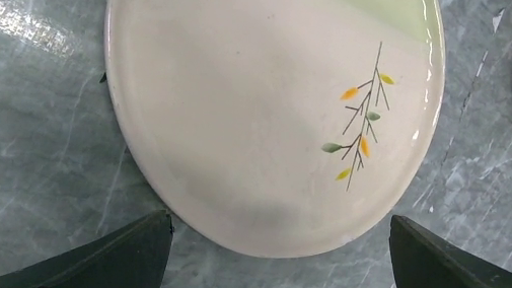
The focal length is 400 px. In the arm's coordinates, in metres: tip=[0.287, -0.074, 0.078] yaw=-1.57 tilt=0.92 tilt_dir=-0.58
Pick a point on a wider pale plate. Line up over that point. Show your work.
Wider pale plate: at (275, 58)
Going straight down, the gripper lands at: (208, 192)
Gap right in the picture ~ 0.038 m
Gap up in the picture ~ 0.070 m
Picture right, in the arm's axes = (cos(yaw), sin(yaw)) = (cos(-1.57), sin(-1.57)) = (0.001, -1.000)
Picture up, in the arm's axes = (-sin(yaw), cos(yaw)) = (1.000, 0.001)
Move = gap right * picture right + gap up * picture up = 0.038 * (0.001, -1.000) + 0.070 * (1.000, 0.001) = (0.070, -0.038) m
Target = tip + move = (0.287, -0.074) + (0.070, -0.038) = (0.357, -0.112) m
Length of the move = sqrt(0.070**2 + (-0.038)**2) = 0.080 m
Lined up before the move (within 0.02 m)? 0.080 >= 0.02, so no
